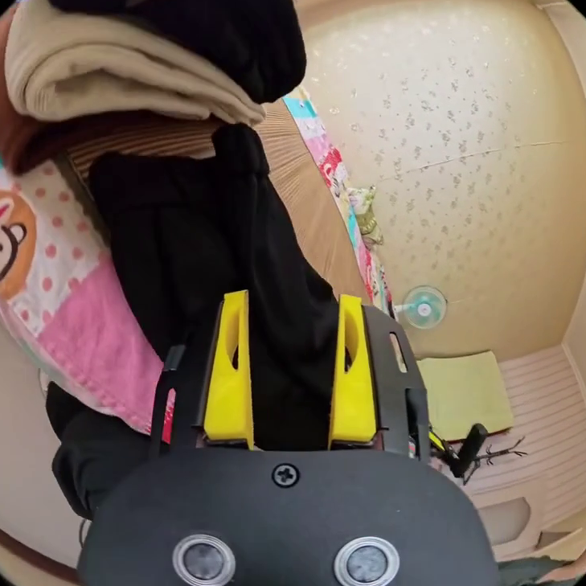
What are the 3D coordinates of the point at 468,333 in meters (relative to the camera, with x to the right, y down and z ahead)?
(2.313, 0.528, 2.431)

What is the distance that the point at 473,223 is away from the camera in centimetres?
165.0

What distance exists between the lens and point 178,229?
19.5 centimetres

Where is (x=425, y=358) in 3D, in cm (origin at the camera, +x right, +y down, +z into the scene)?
(190.6, 92.7, 284.9)

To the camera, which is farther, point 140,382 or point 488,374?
point 488,374

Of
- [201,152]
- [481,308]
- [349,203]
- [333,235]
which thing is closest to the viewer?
[201,152]

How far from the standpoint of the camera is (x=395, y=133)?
4.626 feet

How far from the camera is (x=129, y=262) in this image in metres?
0.16

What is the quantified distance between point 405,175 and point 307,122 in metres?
1.01

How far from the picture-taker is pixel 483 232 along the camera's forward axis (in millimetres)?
1663

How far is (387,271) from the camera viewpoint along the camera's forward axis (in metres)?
2.23

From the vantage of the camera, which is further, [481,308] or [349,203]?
[481,308]

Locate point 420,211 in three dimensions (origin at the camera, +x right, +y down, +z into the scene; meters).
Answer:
(1.131, -0.729, 1.766)

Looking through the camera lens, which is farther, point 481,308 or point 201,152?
point 481,308

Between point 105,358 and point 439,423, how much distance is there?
3063mm

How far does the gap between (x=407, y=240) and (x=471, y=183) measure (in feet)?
2.68

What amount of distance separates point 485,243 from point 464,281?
493 mm

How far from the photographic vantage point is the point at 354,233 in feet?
4.61

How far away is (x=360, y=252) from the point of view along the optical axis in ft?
4.98

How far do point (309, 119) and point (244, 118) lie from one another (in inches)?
41.56

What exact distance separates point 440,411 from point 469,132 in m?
2.92

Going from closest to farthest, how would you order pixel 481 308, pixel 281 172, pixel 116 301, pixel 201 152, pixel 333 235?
pixel 116 301, pixel 201 152, pixel 281 172, pixel 333 235, pixel 481 308

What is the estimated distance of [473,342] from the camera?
8.173ft
